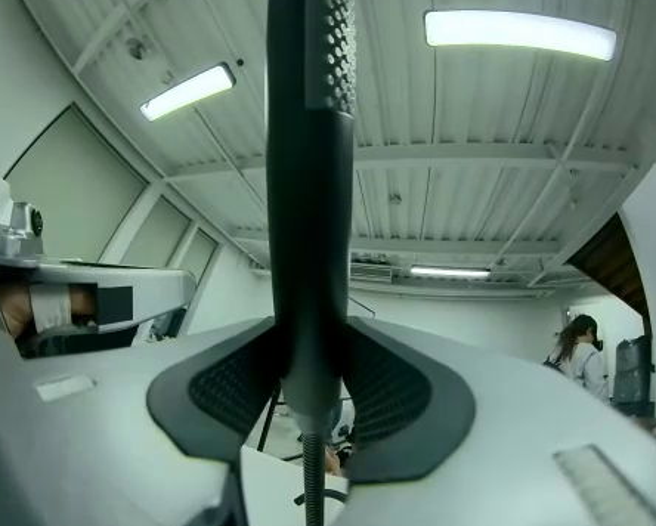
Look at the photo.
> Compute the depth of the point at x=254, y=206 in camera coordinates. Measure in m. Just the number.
3.170
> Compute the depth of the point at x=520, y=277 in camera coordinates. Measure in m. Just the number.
3.416
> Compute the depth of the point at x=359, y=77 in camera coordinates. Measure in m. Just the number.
1.219
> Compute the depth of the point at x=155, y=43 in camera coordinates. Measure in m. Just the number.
0.981
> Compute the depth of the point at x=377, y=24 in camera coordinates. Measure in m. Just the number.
0.851
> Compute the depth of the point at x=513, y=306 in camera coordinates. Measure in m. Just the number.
3.614
